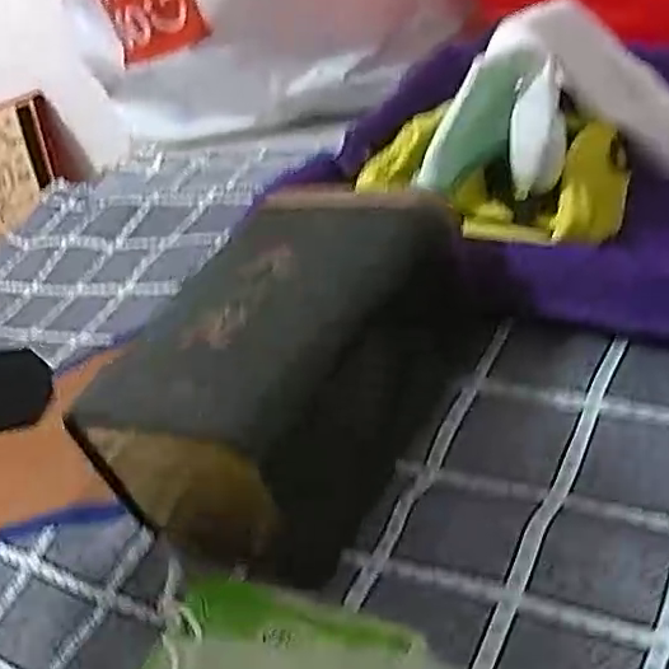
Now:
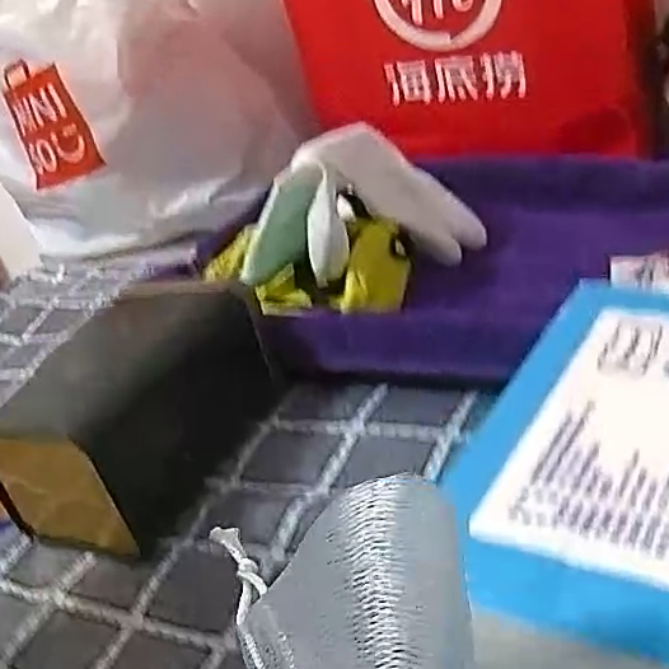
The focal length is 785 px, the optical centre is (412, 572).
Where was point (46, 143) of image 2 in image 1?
[137, 10]
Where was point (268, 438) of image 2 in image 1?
[476, 406]
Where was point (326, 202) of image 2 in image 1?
[544, 98]
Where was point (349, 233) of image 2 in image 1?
[566, 137]
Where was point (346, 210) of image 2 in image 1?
[560, 107]
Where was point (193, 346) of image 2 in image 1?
[380, 299]
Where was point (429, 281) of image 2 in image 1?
[648, 200]
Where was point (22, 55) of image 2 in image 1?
out of view
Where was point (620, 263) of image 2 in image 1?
out of view
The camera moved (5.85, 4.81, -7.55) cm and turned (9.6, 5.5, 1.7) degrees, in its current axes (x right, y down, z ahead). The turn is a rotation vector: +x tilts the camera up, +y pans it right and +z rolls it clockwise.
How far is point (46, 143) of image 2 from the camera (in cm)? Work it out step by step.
Same point in image 1: (137, 10)
Lens distortion: too large to triangulate
Estimated depth: about 46.0 cm
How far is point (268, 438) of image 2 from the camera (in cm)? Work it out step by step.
Same point in image 1: (476, 406)
Lens distortion: small
Corrected for the turn = (476, 406) rotated by (-9.6, -5.5, -1.7) degrees = (397, 540)
Shift in x = 397 - 268 = 129 px
Pixels from centre = 397 - 412 = -15 px
Depth = (focal length * move right - pixels from centre * move ahead) / shift = (785 * 5.85 - (-15) * (-7.55)) / 129 = (4592.25 - 113.25) / 129 = 4479 / 129 = 34.7 cm
